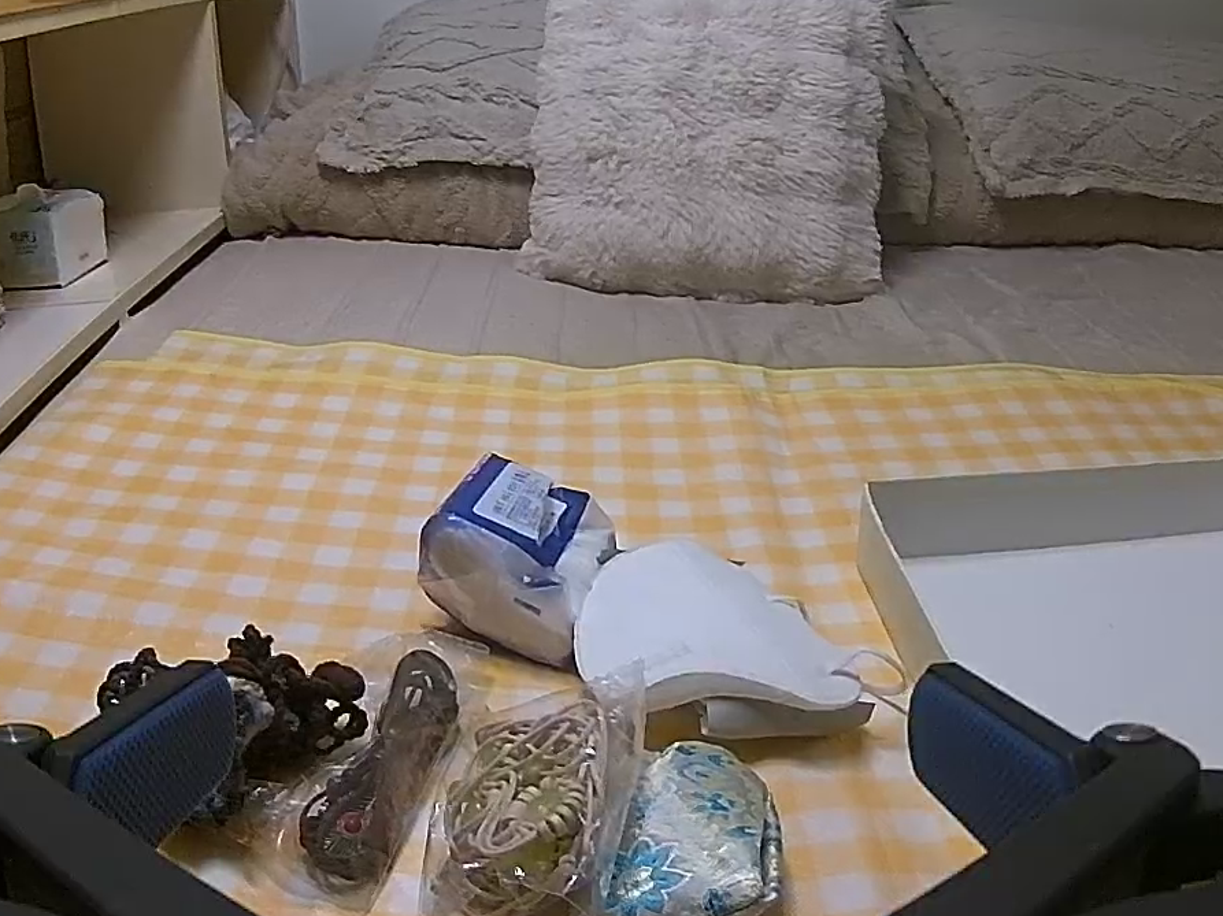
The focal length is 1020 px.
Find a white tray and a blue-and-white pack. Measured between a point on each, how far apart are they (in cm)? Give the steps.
White tray: pixel (1193, 597), depth: about 50.4 cm
Blue-and-white pack: pixel (517, 548), depth: about 47.2 cm
Difference in the image plane: about 38.4 cm
Depth difference = 50.4 - 47.2 = 3.2 cm
Total distance = sqrt(difference in the image plane^2 + depth difference^2) = sqrt(38.4^2 + 3.2^2) = 38.5 cm
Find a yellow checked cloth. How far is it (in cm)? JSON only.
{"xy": [212, 486], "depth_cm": 61.2}
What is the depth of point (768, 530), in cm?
60.4
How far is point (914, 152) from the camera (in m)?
1.105
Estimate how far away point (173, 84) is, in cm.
107.3
